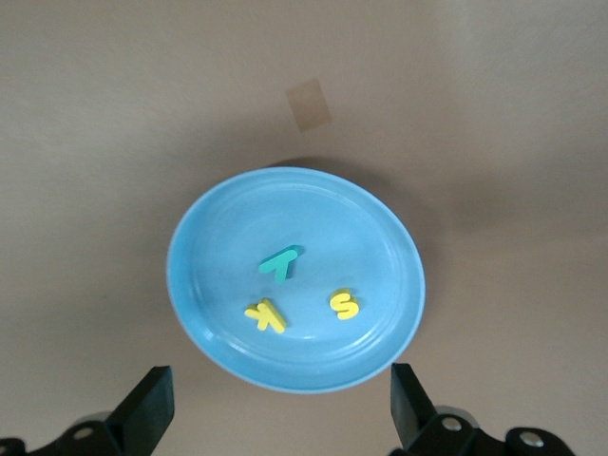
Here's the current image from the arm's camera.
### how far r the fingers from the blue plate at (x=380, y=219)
13.6 cm

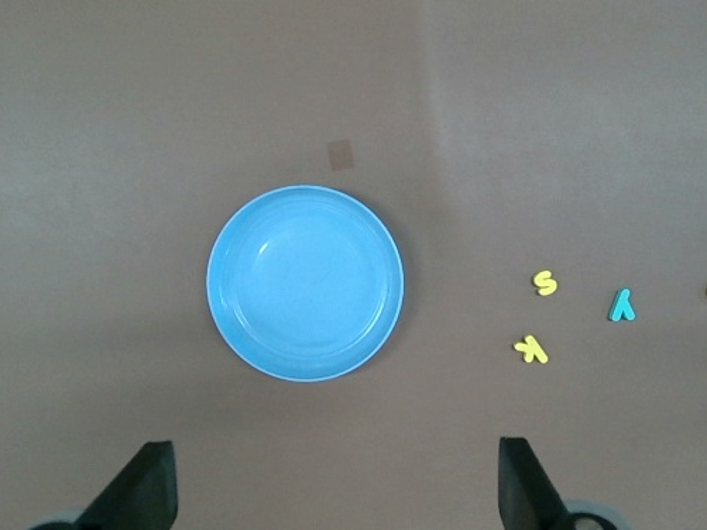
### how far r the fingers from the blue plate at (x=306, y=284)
40.9 cm

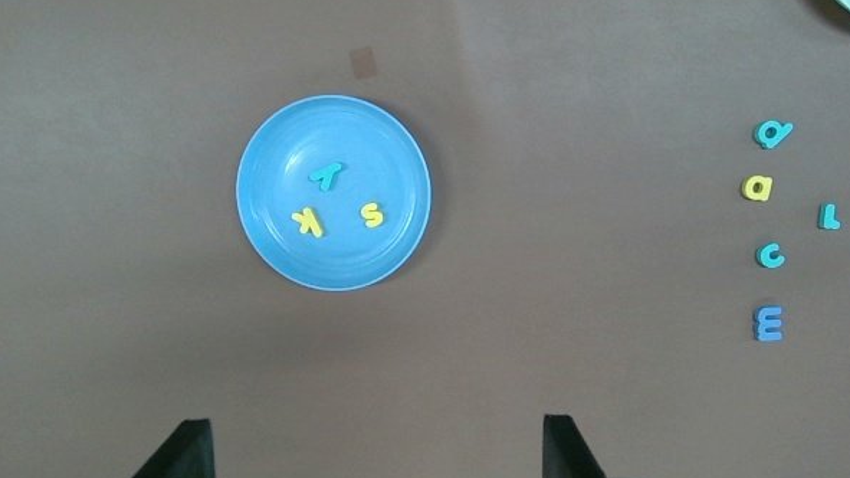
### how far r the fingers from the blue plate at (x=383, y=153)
42.8 cm

